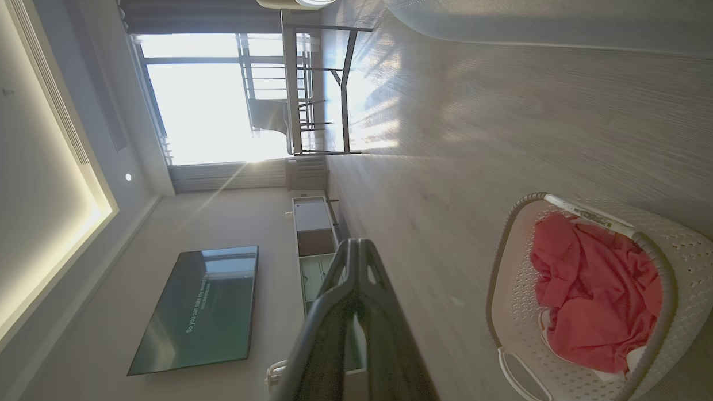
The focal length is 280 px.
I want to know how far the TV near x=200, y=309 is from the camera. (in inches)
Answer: 95.0 in.
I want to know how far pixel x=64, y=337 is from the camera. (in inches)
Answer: 86.6 in.
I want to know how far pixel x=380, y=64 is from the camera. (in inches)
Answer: 56.1 in.
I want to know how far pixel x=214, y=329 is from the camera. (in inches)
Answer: 88.9 in.
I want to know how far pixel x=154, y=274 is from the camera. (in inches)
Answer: 110.2 in.
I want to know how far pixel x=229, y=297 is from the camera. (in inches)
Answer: 99.5 in.
